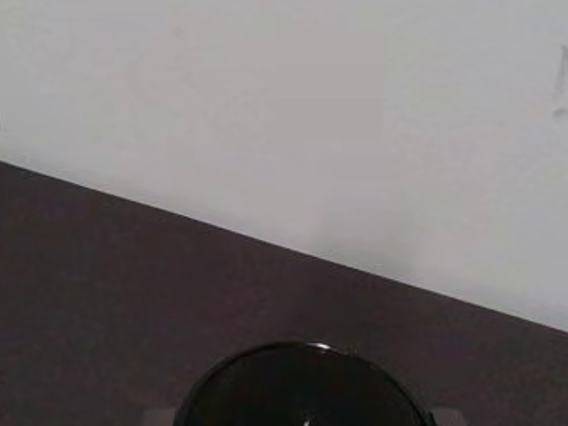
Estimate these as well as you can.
How far is the point at [213, 244] from me, looking through this camera? Answer in millimetres. Roughly is fine. Leave out the unit.
Answer:
334
How far is the point at [274, 109] from me, looking through this camera? Answer in millimetres. Roughly is fine. Leave out the unit.
Answer:
306
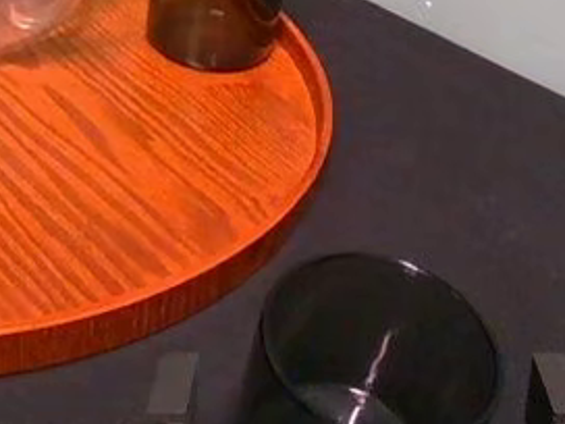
How far is the worktop at pixel [499, 171] from me, looking through this camera? Answer in millimetres. Roughly is fine. Leave out the unit.
Answer:
407
How far is the tray at pixel [86, 171] from me, looking through this camera? Answer in millimetres. Roughly is fine. Leave out the unit.
Answer:
335
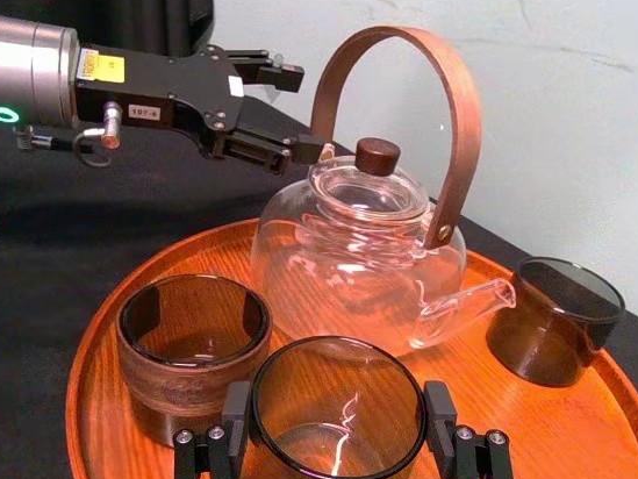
How far is the point at [549, 416] from me, looking through this camera? Answer in millimetres. Roughly is fine. Leave out the unit.
Answer:
272
How far is the point at [257, 74] from me, looking through this camera? Answer in millimetres. Roughly is fine. Leave out the unit.
Answer:
355
